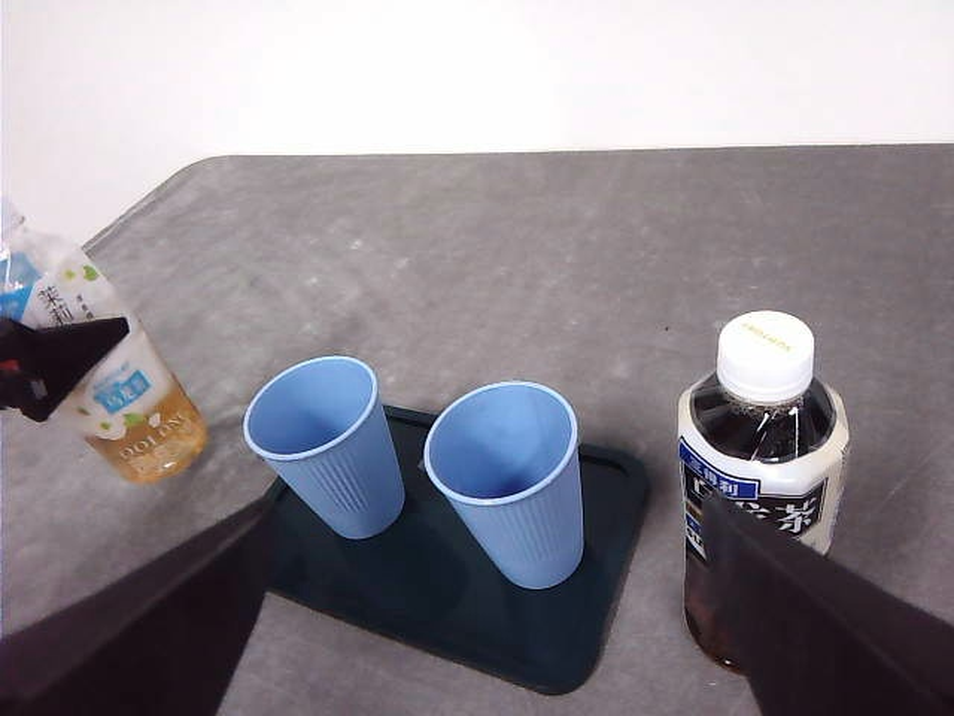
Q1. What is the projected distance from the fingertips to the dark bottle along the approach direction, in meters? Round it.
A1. 0.10 meters

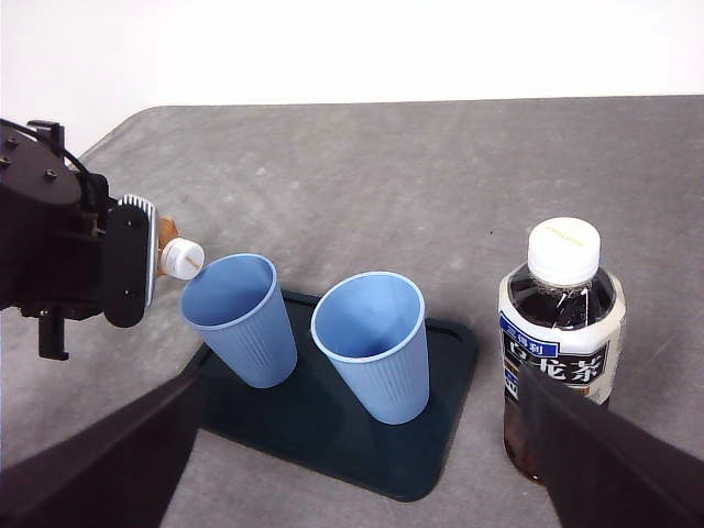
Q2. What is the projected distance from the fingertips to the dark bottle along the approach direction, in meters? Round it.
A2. 0.10 meters

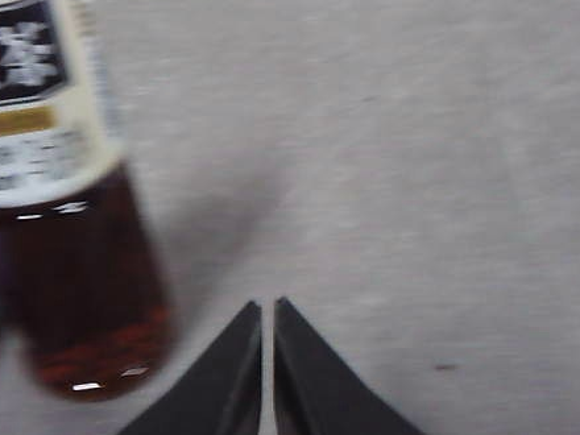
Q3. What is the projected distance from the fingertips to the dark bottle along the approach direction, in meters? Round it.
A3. 0.06 meters

